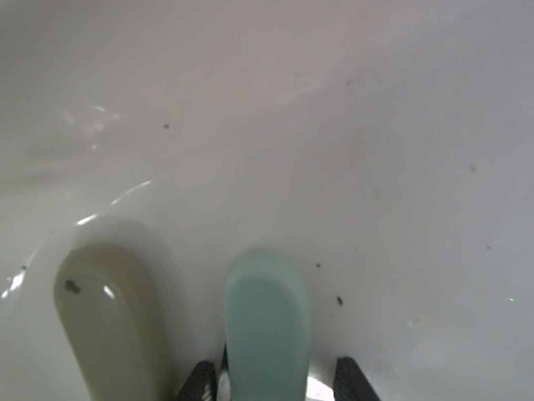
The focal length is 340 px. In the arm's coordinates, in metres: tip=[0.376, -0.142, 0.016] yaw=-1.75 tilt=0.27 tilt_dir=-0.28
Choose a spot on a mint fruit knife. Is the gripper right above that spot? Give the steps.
Mint fruit knife: at (267, 323)
Where the gripper would land: (260, 372)
Gap right in the picture ~ 0.001 m
Gap up in the picture ~ 0.021 m
Picture right, in the arm's axes = (cos(yaw), sin(yaw)) = (cos(-1.75), sin(-1.75)) = (-0.178, -0.984)
Picture up, in the arm's axes = (-sin(yaw), cos(yaw)) = (0.984, -0.178)
Move = gap right * picture right + gap up * picture up = 0.001 * (-0.178, -0.984) + 0.021 * (0.984, -0.178) = (0.020, -0.005) m
Goal = tip + move = (0.376, -0.142) + (0.020, -0.005) = (0.396, -0.147) m
Distance to move = sqrt(0.020**2 + (-0.005)**2) = 0.021 m
Lined up (within 0.02 m)? 0.021 >= 0.02, so no
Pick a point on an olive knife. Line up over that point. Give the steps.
Olive knife: at (108, 323)
Where the gripper would land: (260, 372)
Gap right in the picture ~ -0.035 m
Gap up in the picture ~ 0.022 m
Picture right, in the arm's axes = (cos(yaw), sin(yaw)) = (cos(-1.75), sin(-1.75)) = (-0.178, -0.984)
Picture up, in the arm's axes = (-sin(yaw), cos(yaw)) = (0.984, -0.178)
Move = gap right * picture right + gap up * picture up = -0.035 * (-0.178, -0.984) + 0.022 * (0.984, -0.178) = (0.028, 0.031) m
Goal = tip + move = (0.376, -0.142) + (0.028, 0.031) = (0.404, -0.111) m
Distance to move = sqrt(0.028**2 + 0.031**2) = 0.042 m
Already lined up (within 0.02 m)? 0.042 >= 0.02, so no
